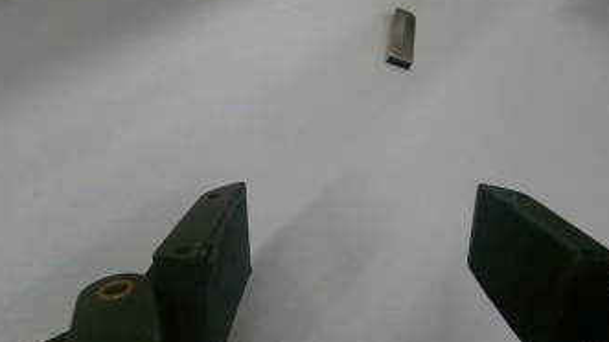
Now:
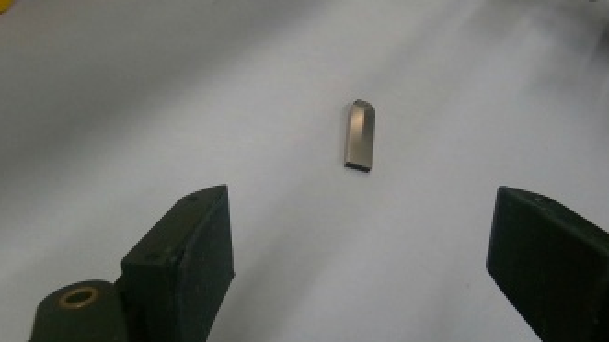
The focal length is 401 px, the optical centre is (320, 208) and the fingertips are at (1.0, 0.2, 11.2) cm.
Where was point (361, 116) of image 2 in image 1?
[402, 21]
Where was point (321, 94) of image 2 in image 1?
[365, 2]
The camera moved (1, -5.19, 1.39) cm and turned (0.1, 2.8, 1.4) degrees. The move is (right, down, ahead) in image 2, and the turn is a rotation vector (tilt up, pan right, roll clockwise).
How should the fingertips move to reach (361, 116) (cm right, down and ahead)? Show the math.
In image 1: (402, 21)
Lens distortion: small
With the camera's turn undone = (402, 21) rotated by (-0.1, -2.8, -1.4) degrees = (377, 22)
Parallax in y = 22 − 116 = -94 px
Pixels from centre = 22 − 208 = -186 px
Depth = (focal length × move down − pixels from centre × move ahead) / parallax = (401 × (-5.19) − (-186) × 1.39) / (-94) = (-2081.19 − (-258.54)) / (-94) = -1822.65 / (-94) = 19.4 cm
Right of the camera = (x − centre x) × depth / focal length = (361 − 320) × 19.4 / 401 = 2.0 cm
Down from the camera = (y − centre y) × depth / focal length = (116 − 208) × 19.4 / 401 = -4.5 cm
Offset = (right, down, depth) − fingertips = (2.0, -4.5, 19.4) − (1.0, 0.2, 11.2) = (1.0, -4.7, 8.2) cm
Between the fingers? no
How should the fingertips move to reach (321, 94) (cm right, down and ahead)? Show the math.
In image 1: (365, 2)
Lens distortion: small
With the camera's turn undone = (365, 2) rotated by (-0.1, -2.8, -1.4) degrees = (340, 3)
Parallax in y = 3 − 94 = -91 px
Pixels from centre = 3 − 208 = -205 px
Depth = (focal length × move down − pixels from centre × move ahead) / parallax = (401 × (-5.19) − (-205) × 1.39) / (-91) = (-2081.19 − (-284.95)) / (-91) = -1796.24 / (-91) = 19.7 cm
Right of the camera = (x − centre x) × depth / focal length = (321 − 320) × 19.7 / 401 = 0.0 cm
Down from the camera = (y − centre y) × depth / focal length = (94 − 208) × 19.7 / 401 = -5.6 cm
Offset = (right, down, depth) − fingertips = (0.0, -5.6, 19.7) − (1.0, 0.2, 11.2) = (-1.0, -5.8, 8.5) cm
Between the fingers? no
